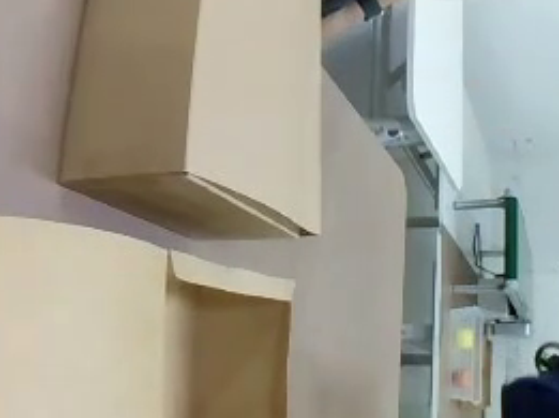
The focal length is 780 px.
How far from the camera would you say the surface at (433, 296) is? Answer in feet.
Its depth is about 7.0 ft.
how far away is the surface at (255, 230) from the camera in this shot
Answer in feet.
Its depth is about 1.8 ft.
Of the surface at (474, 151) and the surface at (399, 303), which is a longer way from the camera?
The surface at (474, 151), by depth.
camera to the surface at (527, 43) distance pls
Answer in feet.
9.0 ft or so.
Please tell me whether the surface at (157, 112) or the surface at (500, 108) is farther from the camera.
The surface at (500, 108), I'd say.
